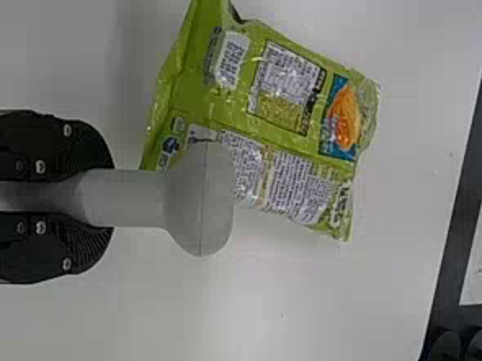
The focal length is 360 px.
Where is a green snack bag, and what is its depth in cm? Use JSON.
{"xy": [255, 93], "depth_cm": 26.6}
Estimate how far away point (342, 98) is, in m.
0.304
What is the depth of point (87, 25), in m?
0.254
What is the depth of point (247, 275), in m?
0.351
